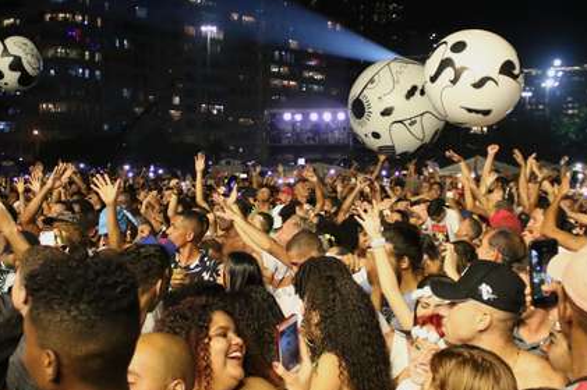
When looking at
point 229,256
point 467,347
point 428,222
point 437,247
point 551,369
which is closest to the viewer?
point 467,347

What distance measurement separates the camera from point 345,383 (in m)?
4.17

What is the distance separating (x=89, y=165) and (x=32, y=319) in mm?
78979

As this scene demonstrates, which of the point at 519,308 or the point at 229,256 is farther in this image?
the point at 229,256

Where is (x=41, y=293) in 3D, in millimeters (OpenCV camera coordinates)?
(-752, 291, 2676)

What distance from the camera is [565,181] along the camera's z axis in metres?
9.72

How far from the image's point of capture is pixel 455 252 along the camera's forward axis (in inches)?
272

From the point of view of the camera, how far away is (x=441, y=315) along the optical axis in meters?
4.73

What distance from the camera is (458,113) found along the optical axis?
1142 cm

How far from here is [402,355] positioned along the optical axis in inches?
185

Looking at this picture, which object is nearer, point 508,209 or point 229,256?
point 229,256

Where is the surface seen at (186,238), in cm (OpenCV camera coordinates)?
(-97, 39, 799)

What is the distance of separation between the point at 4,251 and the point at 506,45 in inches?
268

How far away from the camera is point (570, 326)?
3587 millimetres

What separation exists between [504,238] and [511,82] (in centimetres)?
492

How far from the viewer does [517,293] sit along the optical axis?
4.10 metres

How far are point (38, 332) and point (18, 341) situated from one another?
6.92ft

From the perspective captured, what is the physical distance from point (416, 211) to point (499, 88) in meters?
1.98

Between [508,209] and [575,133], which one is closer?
[508,209]

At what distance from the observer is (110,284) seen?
2.73 m

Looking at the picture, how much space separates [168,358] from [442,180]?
2007cm

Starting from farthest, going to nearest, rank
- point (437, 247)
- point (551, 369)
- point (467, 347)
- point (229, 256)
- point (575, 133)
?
point (575, 133), point (437, 247), point (229, 256), point (551, 369), point (467, 347)

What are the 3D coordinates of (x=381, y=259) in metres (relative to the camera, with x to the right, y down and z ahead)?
(0.57, 0.41, 5.56)
